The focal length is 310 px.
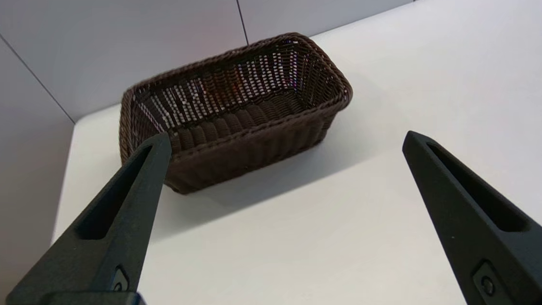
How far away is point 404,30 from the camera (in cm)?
63.9

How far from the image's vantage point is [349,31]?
0.680m

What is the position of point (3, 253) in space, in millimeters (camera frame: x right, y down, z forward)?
(-706, 266, 798)

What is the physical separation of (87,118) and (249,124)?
370 millimetres

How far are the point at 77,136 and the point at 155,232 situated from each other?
0.325 metres

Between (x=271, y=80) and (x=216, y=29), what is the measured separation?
0.614 ft

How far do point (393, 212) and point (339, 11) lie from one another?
19.48 inches

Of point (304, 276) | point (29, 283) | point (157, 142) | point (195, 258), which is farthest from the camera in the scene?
point (195, 258)

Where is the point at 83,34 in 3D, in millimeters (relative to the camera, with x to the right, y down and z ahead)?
(-334, -210, 545)

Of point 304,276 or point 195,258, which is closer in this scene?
point 304,276

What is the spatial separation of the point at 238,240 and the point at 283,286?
0.079m

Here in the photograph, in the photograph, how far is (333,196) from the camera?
397mm

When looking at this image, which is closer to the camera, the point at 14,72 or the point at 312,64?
the point at 312,64

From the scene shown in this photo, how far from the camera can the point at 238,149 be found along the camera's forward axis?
1.239 ft

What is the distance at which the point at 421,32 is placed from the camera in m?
0.621

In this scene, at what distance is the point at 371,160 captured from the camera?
0.425 m

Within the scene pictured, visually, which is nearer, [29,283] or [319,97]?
[29,283]

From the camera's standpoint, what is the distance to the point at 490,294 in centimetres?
7.5

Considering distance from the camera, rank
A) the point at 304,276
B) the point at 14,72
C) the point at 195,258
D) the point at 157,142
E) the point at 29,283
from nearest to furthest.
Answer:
the point at 29,283, the point at 157,142, the point at 304,276, the point at 195,258, the point at 14,72

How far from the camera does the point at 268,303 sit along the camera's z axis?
322 mm

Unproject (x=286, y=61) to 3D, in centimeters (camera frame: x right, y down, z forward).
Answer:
(2.6, -15.0, 51.3)

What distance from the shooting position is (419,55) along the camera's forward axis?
0.570 m

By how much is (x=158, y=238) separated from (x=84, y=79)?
0.384 m
